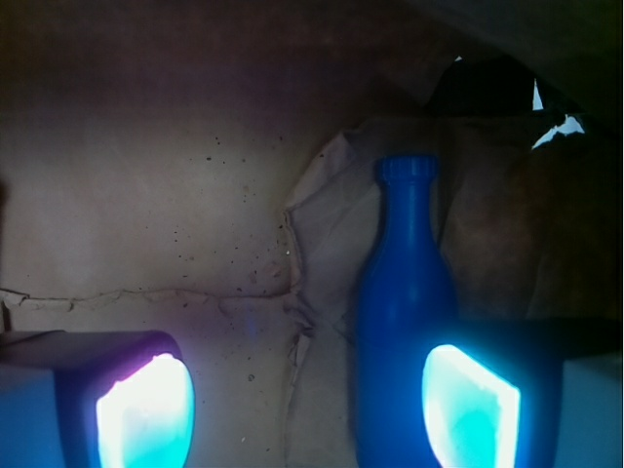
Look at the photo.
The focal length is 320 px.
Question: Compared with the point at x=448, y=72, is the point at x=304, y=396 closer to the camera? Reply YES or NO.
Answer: NO

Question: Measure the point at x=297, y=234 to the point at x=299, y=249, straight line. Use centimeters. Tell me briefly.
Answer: Looks like 0.5 centimeters.

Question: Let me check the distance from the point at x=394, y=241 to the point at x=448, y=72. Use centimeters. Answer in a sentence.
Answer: It comes to 5.3 centimeters.

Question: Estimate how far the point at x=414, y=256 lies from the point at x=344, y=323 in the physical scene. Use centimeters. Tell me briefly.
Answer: 3.3 centimeters or so.

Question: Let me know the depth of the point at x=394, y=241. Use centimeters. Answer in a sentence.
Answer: I'd estimate 9.4 centimeters.

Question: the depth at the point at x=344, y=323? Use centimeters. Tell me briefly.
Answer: Looks like 10.8 centimeters.

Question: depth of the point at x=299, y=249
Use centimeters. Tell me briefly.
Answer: Estimated at 10.4 centimeters.

